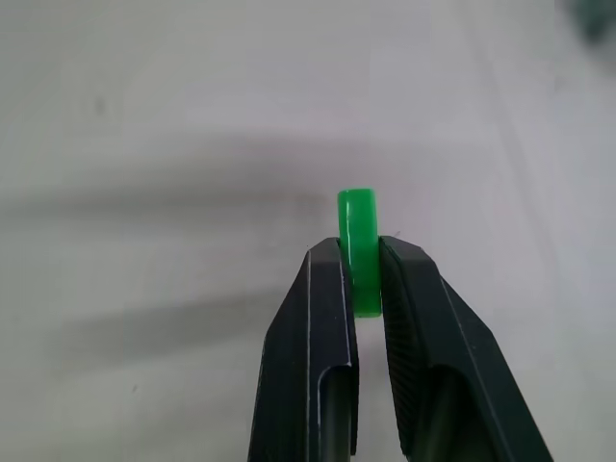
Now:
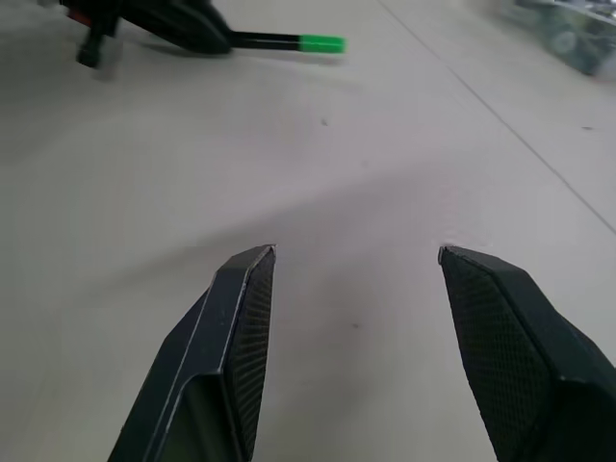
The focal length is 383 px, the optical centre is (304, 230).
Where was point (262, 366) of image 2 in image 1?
on the gripper
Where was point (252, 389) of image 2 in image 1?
on the gripper
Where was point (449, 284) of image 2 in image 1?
on the gripper
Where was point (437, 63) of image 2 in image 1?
out of view
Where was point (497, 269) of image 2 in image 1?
on the gripper
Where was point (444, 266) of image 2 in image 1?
on the gripper
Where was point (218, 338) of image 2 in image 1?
on the gripper
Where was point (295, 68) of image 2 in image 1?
out of view
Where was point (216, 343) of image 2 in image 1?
on the gripper
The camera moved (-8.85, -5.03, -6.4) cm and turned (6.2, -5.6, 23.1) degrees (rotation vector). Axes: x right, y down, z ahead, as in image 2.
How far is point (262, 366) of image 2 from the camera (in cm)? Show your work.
Match in image 1: it moves with the camera, so can't triangulate
Estimated depth: about 7.9 cm
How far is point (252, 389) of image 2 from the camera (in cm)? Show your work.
Match in image 1: it moves with the camera, so can't triangulate
Estimated depth: about 7.1 cm
